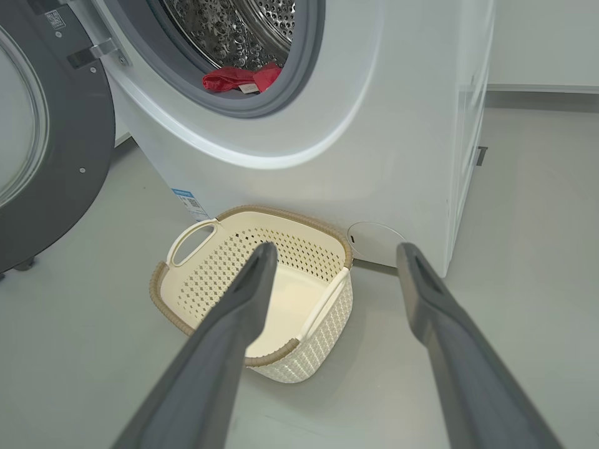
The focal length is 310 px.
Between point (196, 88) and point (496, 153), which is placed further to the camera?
point (496, 153)

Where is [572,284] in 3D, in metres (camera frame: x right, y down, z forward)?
(0.437, 0.095, 0.446)

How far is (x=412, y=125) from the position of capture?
1.106ft

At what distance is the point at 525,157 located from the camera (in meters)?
0.69

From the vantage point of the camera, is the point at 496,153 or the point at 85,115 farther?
the point at 496,153

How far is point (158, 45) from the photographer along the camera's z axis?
472 millimetres

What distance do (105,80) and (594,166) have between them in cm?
93.2

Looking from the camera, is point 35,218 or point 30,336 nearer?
point 35,218

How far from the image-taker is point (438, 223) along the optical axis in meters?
0.42

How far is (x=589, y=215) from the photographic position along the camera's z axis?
52.7 centimetres

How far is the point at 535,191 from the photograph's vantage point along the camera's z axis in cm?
60.3

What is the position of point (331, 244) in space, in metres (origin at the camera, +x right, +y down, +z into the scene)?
(0.050, 0.031, 0.491)

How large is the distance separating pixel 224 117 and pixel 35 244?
0.33 metres

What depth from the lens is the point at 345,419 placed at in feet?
1.32

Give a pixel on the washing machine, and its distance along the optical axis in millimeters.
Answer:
(362,155), 396 millimeters

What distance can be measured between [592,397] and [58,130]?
78.8 centimetres

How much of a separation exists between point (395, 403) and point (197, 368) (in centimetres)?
42.6

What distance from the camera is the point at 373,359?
0.45 meters
